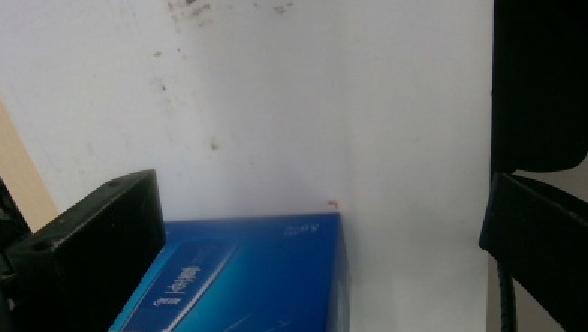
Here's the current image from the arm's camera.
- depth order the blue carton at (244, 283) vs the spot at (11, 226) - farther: spot at (11, 226)
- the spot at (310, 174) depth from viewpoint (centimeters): 32.8
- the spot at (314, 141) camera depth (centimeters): 31.4
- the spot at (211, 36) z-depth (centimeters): 29.5
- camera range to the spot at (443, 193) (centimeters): 31.0
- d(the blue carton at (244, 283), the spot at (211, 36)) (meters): 0.217
